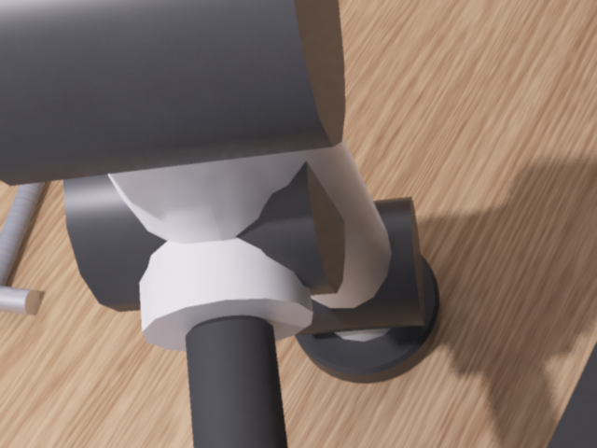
How much farther from the camera is pixel (x=357, y=434) than pixel (x=159, y=77)? [centimetres] ~50.0 cm
Distance of pixel (x=323, y=137) from the lens? [centimetres] ~26.4 cm
what depth is pixel (x=213, y=173) at
[centimetres] ~31.7 cm
is pixel (x=318, y=356) behind pixel (x=325, y=159) depth-wise
(yes/no) yes
Find out if pixel (x=229, y=359) is farther than 26 cm from the camera
(yes/no) yes
Measure pixel (x=229, y=359) to pixel (x=357, y=434), straight line. [centimetres] ~39.8 cm
